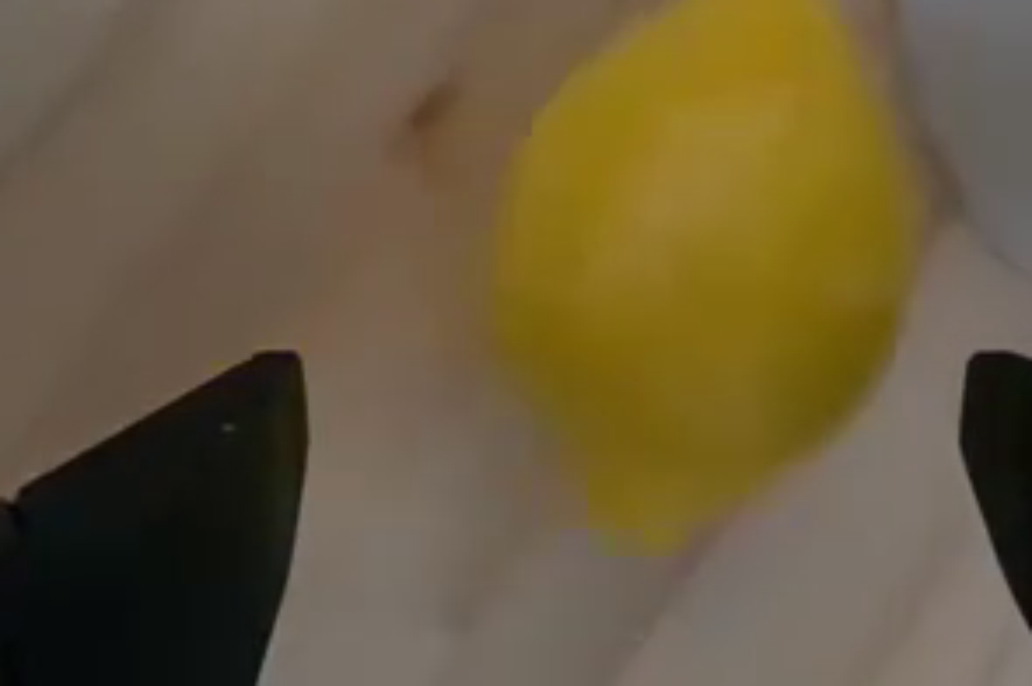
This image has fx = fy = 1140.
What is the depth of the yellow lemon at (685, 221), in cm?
12.5
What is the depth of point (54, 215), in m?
0.115
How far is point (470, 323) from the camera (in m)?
0.133
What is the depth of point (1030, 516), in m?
0.095
